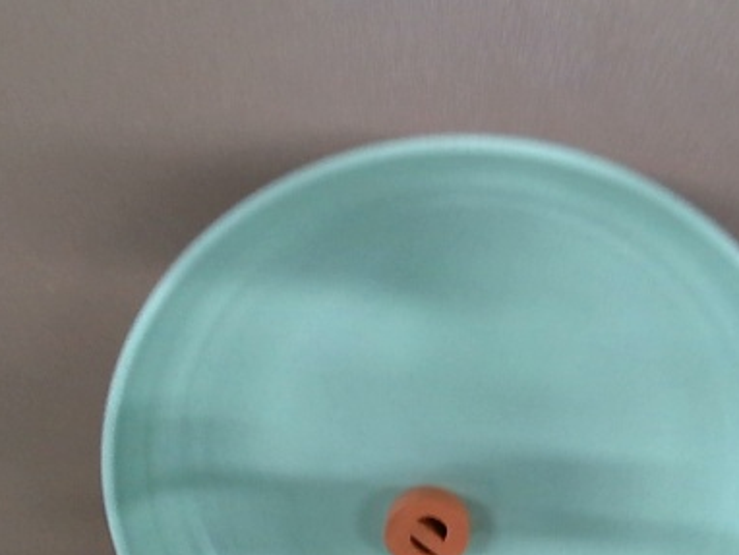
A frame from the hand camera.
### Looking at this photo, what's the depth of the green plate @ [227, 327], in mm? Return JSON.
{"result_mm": 212}

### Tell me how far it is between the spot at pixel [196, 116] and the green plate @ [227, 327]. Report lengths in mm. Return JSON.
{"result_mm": 57}

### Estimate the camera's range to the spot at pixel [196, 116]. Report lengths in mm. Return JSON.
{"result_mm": 211}

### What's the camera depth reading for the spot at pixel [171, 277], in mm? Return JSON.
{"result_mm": 193}

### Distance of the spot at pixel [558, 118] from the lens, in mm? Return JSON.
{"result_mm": 198}

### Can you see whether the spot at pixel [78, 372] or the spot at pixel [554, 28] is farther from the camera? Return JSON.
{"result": "spot at pixel [78, 372]"}

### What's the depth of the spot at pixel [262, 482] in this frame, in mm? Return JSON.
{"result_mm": 227}

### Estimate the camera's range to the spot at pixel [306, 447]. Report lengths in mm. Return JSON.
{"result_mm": 224}

